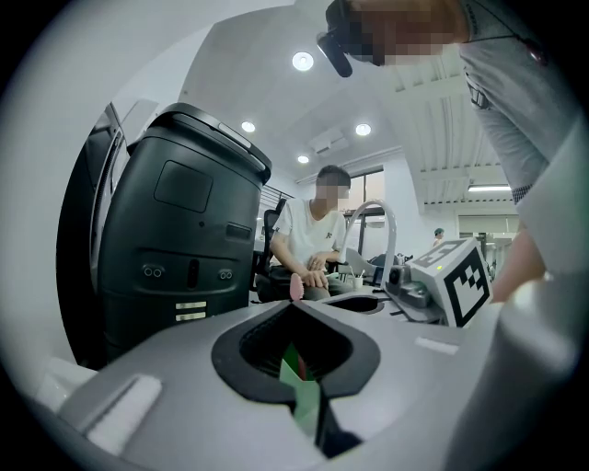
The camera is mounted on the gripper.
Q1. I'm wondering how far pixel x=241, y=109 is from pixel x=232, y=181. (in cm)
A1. Around 509.5 cm

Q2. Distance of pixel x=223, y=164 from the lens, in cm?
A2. Around 41.6 cm

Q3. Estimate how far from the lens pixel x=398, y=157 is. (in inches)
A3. Around 150.6 in

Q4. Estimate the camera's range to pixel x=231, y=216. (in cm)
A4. Around 46.4 cm

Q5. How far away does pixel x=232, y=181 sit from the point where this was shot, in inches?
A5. Around 17.9 in

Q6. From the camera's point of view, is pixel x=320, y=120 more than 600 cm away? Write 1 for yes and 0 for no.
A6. 0

